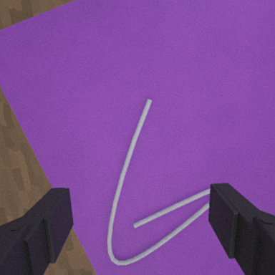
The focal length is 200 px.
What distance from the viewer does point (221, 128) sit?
0.880 feet

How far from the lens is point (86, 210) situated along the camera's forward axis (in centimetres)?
27.7

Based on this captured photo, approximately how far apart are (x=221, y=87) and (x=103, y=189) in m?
0.210

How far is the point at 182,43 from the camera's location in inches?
9.63

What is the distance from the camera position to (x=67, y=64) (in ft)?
0.788

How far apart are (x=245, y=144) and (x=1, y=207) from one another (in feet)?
1.143

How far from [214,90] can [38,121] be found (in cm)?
23.0

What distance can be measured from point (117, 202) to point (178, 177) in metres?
0.093

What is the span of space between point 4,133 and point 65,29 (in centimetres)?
15.1

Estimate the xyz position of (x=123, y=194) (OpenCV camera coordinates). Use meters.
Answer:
(-0.020, 0.081, 0.277)

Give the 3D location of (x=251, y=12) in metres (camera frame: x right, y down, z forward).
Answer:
(0.141, -0.154, 0.243)

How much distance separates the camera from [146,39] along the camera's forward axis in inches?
9.49

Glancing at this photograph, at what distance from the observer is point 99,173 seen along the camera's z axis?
10.57 inches

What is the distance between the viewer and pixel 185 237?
0.971 ft

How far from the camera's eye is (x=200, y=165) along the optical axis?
0.906ft

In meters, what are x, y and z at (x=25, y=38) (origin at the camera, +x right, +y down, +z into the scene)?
(-0.132, -0.117, 0.232)

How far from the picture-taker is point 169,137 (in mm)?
266
